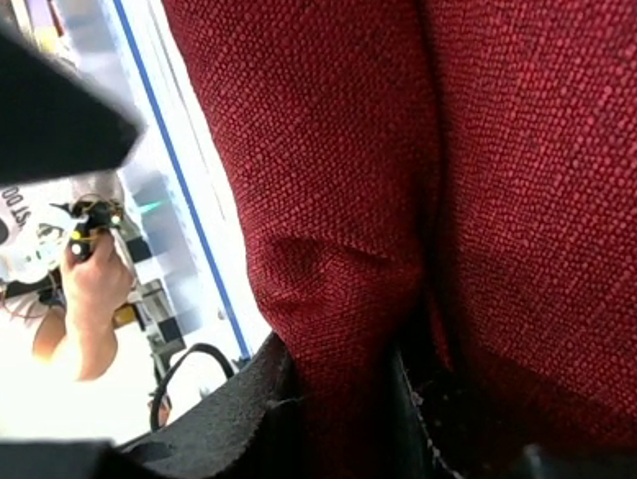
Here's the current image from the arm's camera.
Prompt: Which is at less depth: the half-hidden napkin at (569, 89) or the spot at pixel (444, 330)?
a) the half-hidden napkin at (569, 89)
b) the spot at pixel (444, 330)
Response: a)

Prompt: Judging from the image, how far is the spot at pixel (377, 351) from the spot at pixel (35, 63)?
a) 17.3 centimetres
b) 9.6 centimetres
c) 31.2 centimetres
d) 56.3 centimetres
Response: b)

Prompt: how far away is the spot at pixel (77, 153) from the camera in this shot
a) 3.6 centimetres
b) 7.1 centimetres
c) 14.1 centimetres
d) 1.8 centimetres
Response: c)

